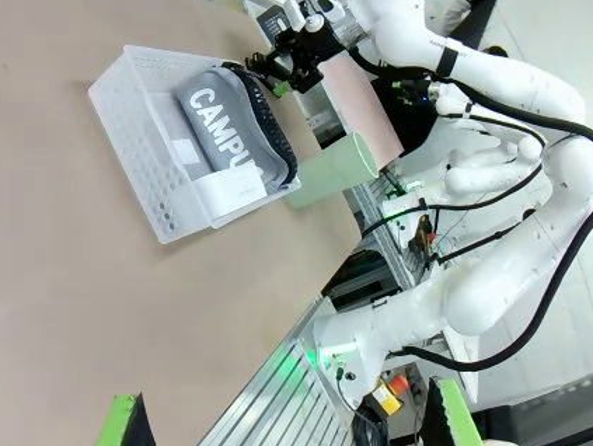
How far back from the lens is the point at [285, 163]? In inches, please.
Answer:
The camera is 27.1 in from the point at [285, 163].
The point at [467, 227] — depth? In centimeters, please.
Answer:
Its depth is about 294.4 cm.
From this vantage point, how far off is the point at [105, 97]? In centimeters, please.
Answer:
Somewhere near 50.8 cm.
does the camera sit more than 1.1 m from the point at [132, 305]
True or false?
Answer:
False.
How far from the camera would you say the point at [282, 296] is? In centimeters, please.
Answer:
I'd say 72.1 cm.
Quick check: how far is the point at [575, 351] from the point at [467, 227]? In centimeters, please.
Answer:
It's about 117.5 cm.
